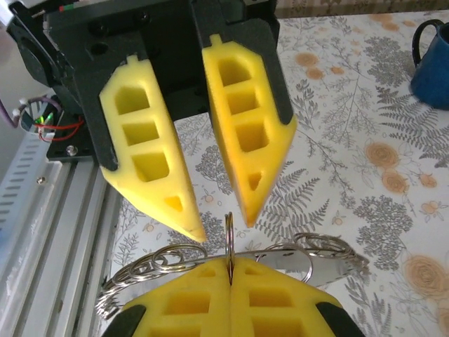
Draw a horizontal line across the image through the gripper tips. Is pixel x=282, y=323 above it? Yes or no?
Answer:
No.
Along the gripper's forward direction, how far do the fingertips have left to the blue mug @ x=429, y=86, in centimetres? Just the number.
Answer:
31.5
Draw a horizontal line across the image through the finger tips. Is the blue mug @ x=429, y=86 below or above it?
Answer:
Above.
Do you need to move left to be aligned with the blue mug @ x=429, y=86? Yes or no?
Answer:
No.
